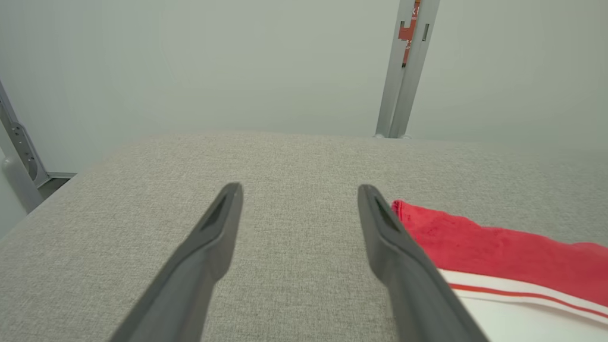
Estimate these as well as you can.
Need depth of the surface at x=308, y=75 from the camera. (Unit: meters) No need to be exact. 0.68 meters
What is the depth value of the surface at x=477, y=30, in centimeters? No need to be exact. 63 centimeters
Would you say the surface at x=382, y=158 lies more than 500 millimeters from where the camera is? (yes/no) no
